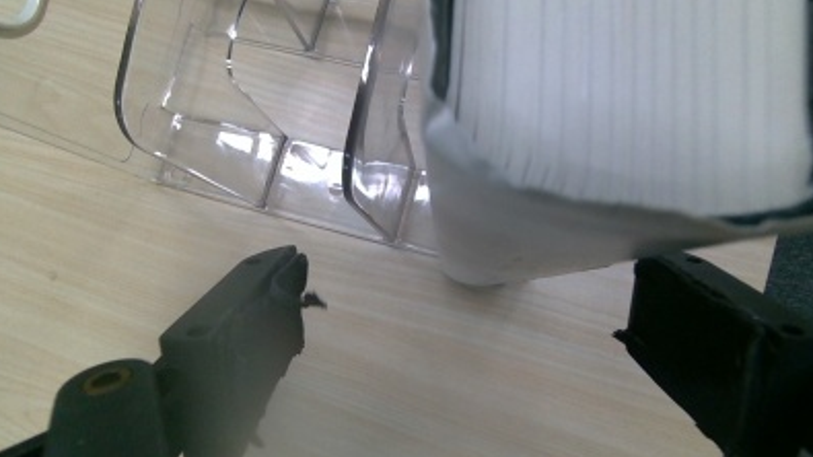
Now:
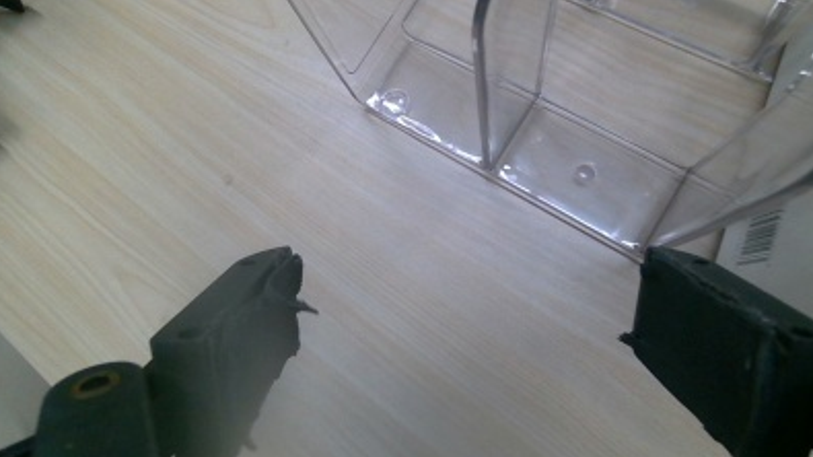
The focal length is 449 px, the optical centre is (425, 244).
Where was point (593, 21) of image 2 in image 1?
[318, 67]
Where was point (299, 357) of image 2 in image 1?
hidden
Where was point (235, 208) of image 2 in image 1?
[67, 298]
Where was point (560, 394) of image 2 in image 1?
[365, 364]
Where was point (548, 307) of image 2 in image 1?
[339, 301]
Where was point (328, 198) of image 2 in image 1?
[145, 266]
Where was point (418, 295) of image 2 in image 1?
hidden
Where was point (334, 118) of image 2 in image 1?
[132, 197]
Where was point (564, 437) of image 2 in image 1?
[376, 396]
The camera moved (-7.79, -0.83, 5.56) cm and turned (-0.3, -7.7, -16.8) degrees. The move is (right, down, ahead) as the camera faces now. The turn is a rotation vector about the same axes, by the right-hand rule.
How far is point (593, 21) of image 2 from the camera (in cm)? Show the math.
Match in image 1: (318, 67)
Lens distortion: small
With the camera's turn undone = (318, 67) rotated by (0.3, 7.7, 16.8) degrees = (434, 53)
Shift in x = 434 - 593 = -159 px
Pixels from centre = 434 - 425 = 9 px
Depth = (focal length × move right - pixels from centre × move ahead) / shift = (449 × (-7.79) - 9 × 5.56) / (-159) = (-3497.71 - 50.04) / (-159) = -3547.75 / (-159) = 22.3 cm
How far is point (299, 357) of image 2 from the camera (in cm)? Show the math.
Match in image 1: hidden, so can't triangulate
Estimated depth ≈ 22.3 cm
